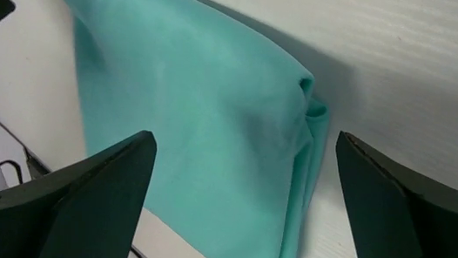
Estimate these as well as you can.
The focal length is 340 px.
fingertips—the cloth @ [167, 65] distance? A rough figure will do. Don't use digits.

One hundred four millimetres.

